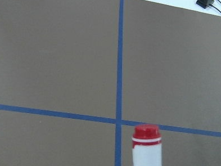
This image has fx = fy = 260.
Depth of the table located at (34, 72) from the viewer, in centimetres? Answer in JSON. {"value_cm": 50.3}
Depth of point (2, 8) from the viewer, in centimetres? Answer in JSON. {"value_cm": 61.3}
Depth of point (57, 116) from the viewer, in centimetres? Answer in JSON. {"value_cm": 44.8}
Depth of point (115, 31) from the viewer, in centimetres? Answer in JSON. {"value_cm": 62.8}
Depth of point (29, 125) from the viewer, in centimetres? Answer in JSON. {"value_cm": 42.8}
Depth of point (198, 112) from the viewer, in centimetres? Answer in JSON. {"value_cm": 50.3}
